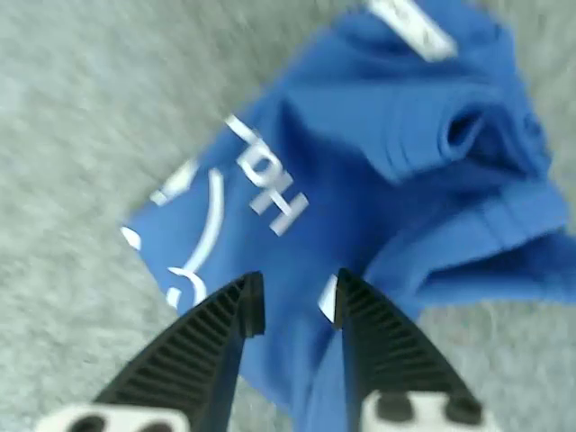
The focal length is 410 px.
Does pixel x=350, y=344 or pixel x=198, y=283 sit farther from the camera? Pixel x=198, y=283 is further away.
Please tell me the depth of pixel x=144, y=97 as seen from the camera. 18.5 cm or so.
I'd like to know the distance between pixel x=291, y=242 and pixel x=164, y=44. Straight line: 10.5 cm.
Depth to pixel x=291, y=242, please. The camera is 18.1 cm from pixel x=291, y=242.
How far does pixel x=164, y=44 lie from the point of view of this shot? The camera is 18.2 cm from pixel x=164, y=44.
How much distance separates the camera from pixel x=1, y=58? Depth: 18.4 cm.
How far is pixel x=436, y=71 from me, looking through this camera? Its depth is about 16.3 cm.
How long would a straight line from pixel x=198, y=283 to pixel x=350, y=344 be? approx 10.0 cm
